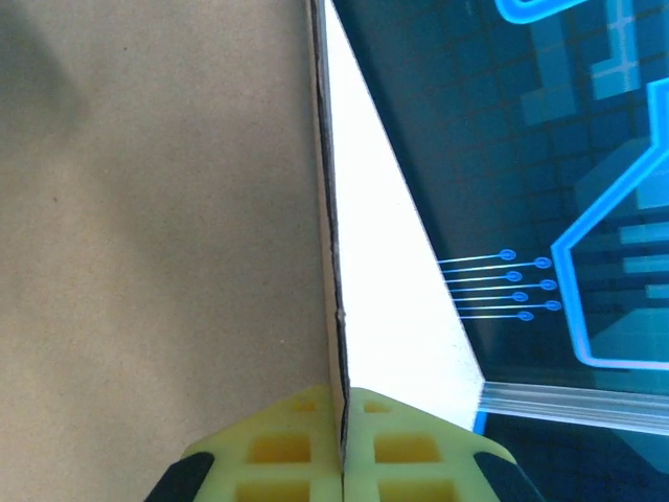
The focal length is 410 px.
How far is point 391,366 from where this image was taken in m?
0.433

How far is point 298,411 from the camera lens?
77 millimetres

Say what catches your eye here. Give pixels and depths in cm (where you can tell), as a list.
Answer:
- paper box (157, 209)
- table (389, 303): 44.2 cm

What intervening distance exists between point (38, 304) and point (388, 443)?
0.193m

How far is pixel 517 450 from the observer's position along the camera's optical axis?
24.31 inches

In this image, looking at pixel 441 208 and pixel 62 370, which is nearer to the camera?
pixel 62 370

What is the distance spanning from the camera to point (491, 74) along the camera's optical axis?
40.9cm

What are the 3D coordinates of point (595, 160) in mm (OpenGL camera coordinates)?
(267, 98, -418)

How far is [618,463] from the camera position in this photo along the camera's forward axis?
0.547 metres

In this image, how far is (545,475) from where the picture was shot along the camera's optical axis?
0.573 metres

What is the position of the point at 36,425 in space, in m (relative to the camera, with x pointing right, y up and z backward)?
(-0.137, -0.078, -0.185)

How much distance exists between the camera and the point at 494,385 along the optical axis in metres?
0.685

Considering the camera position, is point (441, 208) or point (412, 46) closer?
point (412, 46)

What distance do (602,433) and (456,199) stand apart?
40.8 cm

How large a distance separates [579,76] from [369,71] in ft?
0.688

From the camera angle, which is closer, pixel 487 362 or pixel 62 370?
pixel 62 370

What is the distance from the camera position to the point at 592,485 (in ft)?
1.769

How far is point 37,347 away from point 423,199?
44.2 centimetres
